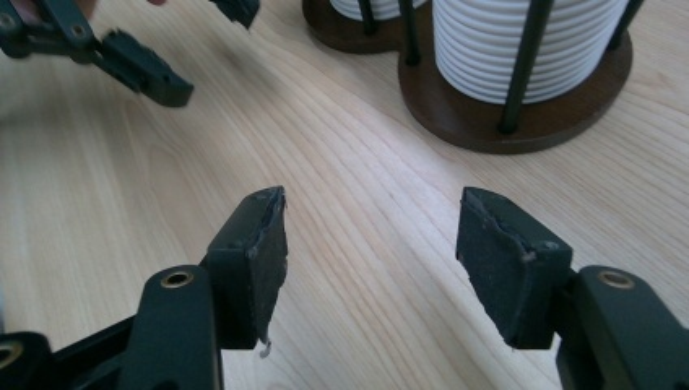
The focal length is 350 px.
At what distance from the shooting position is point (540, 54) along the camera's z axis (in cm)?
13.7

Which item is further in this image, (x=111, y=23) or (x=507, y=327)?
(x=111, y=23)

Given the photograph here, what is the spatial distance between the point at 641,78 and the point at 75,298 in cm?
31.9

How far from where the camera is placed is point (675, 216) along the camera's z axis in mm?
138

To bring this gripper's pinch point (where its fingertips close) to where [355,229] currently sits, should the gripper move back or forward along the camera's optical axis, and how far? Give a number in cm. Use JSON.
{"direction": "forward", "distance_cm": 6.0}

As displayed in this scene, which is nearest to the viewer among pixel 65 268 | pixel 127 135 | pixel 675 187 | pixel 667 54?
pixel 675 187

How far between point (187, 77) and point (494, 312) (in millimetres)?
258

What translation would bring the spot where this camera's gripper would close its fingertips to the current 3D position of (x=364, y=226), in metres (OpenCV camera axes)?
(0.001, 0.009, 0.059)

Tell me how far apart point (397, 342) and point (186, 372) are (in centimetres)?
11.3

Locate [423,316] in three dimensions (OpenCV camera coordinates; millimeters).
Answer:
(33, 51, 148)

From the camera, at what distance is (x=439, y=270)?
6.04 inches

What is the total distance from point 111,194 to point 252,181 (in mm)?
105

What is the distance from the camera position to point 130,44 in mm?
157

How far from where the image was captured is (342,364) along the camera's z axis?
0.148 meters

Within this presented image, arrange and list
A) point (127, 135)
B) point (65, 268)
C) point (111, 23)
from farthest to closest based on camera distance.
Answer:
1. point (111, 23)
2. point (127, 135)
3. point (65, 268)

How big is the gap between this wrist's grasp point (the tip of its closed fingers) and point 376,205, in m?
0.063

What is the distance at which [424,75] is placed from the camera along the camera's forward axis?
18.6 cm

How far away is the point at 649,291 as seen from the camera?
6.1 centimetres

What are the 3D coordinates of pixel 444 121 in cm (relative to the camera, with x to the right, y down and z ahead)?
(4.9, -3.6, 17.2)

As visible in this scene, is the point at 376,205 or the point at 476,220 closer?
the point at 476,220

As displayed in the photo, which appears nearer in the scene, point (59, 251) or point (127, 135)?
point (59, 251)

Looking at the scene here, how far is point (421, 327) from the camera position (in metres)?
0.146

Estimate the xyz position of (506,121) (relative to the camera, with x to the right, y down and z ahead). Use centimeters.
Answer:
(7.1, -3.2, 15.3)

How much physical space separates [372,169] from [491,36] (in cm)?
8.0

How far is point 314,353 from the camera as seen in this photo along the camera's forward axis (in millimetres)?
153

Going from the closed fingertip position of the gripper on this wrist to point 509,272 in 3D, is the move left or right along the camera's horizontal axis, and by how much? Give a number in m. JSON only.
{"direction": "right", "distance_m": 0.026}

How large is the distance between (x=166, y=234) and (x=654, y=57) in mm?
268
